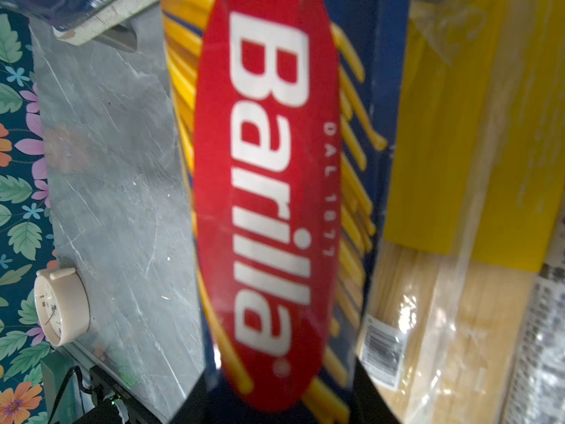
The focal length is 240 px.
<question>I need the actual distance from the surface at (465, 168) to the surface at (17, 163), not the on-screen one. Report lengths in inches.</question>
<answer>About 28.6 inches.</answer>
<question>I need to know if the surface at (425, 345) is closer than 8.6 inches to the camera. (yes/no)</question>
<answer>Yes</answer>
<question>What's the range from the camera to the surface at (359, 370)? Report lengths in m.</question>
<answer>0.069 metres from the camera.</answer>
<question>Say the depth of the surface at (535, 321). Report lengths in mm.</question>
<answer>Maybe 116 millimetres.</answer>
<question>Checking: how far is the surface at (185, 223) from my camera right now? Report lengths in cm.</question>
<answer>The depth is 26.8 centimetres.</answer>
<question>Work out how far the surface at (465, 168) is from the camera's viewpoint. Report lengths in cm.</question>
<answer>Approximately 11.0 centimetres.</answer>
